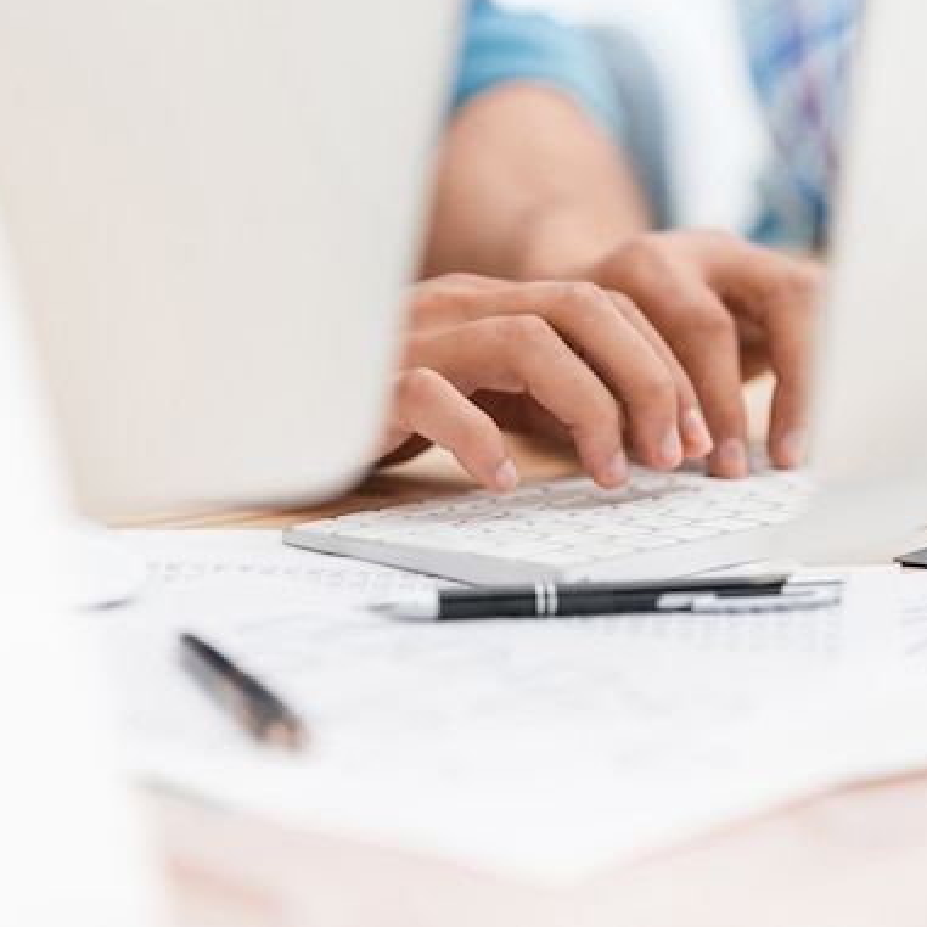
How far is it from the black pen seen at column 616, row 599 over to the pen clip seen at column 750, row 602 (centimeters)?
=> The distance separating the black pen seen at column 616, row 599 and the pen clip seen at column 750, row 602 is roughly 4.0 cm.
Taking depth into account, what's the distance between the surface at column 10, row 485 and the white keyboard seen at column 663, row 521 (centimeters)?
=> The straight-line distance between the surface at column 10, row 485 and the white keyboard seen at column 663, row 521 is 30.3 cm.
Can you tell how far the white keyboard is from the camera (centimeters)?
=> The z-distance from the camera to the white keyboard is 91.5 cm.
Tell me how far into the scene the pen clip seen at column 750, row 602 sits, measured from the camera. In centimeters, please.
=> The distance from the camera to the pen clip seen at column 750, row 602 comes out to 80.9 cm.
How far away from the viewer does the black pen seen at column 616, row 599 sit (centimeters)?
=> Along the camera's viewing axis, the black pen seen at column 616, row 599 is 80.3 cm out.
